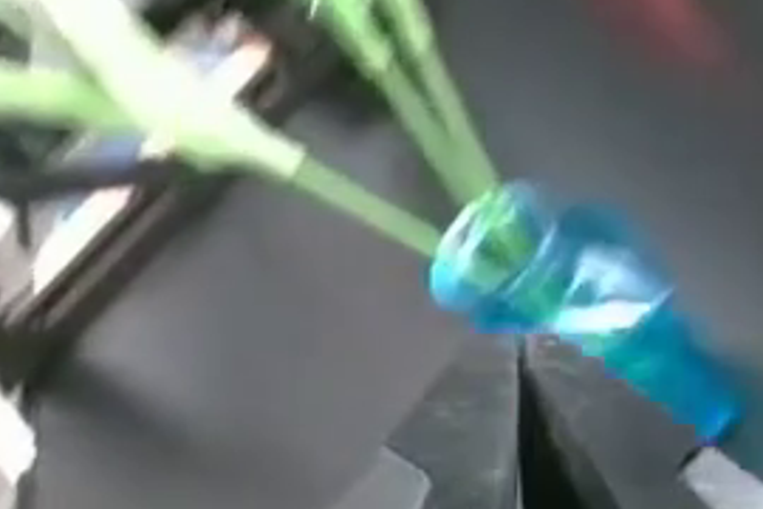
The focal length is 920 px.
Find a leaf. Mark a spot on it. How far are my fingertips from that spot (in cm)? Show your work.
Where the fingertips would meet: pixel (530, 365), depth: about 10.9 cm
Leaf: pixel (156, 86), depth: about 25.9 cm
Ahead = object depth - fingertip depth = 25.9 - 10.9 = 15.0 cm
Right of the fingertips: about -9.1 cm
Down from the fingertips: about -5.3 cm
Distance = sqrt(ahead^2 + right^2 + down^2) = sqrt(15.0^2 + (-9.1)^2 + (-5.3)^2) = 18.3 cm
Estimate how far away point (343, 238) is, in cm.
59.3
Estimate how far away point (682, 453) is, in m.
0.073
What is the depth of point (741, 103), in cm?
44.0
